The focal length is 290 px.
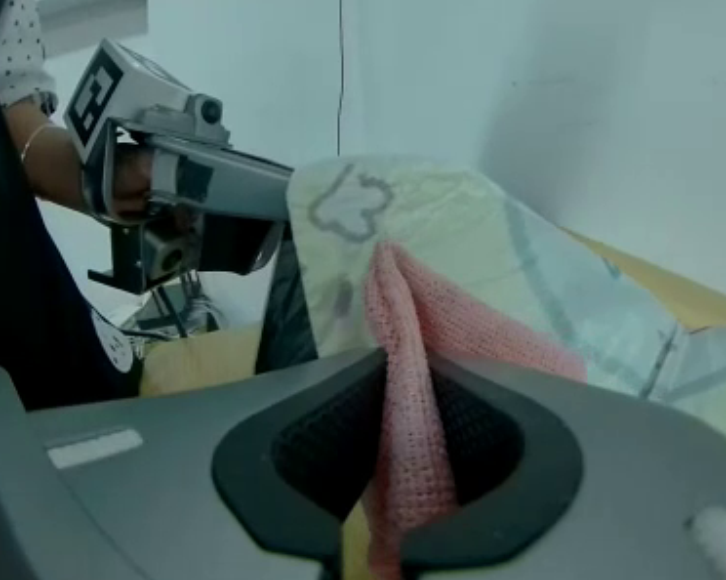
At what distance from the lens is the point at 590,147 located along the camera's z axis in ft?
1.063

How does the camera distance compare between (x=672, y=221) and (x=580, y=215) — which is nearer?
(x=672, y=221)

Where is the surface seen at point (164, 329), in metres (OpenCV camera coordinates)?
(-0.680, 0.164, 0.972)

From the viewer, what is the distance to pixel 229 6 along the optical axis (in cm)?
61.2

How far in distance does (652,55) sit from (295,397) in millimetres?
481

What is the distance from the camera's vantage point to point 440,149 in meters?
0.677

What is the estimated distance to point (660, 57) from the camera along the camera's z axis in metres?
0.169

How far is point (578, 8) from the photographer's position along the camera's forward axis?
22.2cm

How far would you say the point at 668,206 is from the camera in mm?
252

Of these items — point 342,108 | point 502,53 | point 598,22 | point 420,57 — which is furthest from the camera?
point 342,108

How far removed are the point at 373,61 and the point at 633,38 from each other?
0.864 m

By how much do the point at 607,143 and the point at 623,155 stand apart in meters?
0.030

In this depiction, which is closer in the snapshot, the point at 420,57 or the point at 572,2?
the point at 572,2

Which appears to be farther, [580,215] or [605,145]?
[580,215]

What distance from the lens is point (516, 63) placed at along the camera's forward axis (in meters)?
0.370

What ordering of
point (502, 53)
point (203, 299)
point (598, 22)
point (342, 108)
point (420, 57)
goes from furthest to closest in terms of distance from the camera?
point (203, 299), point (342, 108), point (420, 57), point (502, 53), point (598, 22)

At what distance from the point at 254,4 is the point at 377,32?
0.423 meters

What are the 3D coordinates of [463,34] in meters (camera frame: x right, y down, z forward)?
(0.205, -0.531, 0.440)

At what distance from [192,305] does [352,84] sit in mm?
995

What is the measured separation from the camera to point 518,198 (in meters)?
0.504

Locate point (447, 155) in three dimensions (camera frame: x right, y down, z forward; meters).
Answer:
(0.210, -0.330, 0.656)

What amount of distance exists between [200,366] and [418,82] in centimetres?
78.8

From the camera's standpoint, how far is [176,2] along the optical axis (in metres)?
0.559
